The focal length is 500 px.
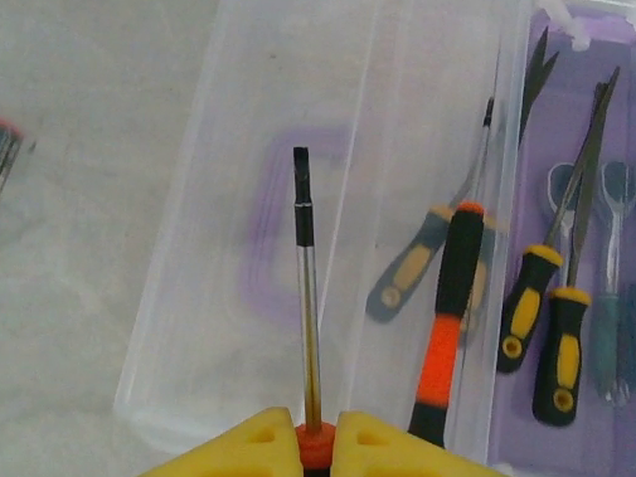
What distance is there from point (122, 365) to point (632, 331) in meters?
0.302

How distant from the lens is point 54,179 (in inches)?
12.31

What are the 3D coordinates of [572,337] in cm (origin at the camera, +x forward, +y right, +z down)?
(21.6, 11.2, 4.4)

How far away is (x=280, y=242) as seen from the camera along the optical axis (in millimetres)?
309

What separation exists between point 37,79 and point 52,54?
0.021 metres

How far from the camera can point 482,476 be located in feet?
0.215

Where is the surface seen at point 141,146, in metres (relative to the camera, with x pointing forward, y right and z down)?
(0.320, -0.114, -0.059)

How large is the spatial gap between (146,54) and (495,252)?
0.270 metres

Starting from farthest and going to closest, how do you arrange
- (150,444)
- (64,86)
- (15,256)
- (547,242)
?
(64,86) → (15,256) → (150,444) → (547,242)

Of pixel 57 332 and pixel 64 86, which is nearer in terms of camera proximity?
pixel 57 332

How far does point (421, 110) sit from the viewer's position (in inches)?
11.73

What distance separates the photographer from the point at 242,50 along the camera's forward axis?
1.116 ft

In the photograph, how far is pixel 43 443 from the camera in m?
0.274

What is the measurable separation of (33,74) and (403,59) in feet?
0.800

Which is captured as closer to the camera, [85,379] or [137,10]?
[85,379]

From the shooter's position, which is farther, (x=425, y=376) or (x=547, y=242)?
(x=547, y=242)

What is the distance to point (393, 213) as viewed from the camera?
292 mm

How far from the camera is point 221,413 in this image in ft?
0.927

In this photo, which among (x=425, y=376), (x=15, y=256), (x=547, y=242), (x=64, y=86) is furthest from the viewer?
(x=64, y=86)

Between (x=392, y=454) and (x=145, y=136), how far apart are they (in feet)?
0.970

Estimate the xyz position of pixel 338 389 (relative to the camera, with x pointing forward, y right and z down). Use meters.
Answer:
(0.281, 0.012, 0.087)

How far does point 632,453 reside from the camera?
0.929 feet

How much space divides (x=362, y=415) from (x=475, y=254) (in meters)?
0.119
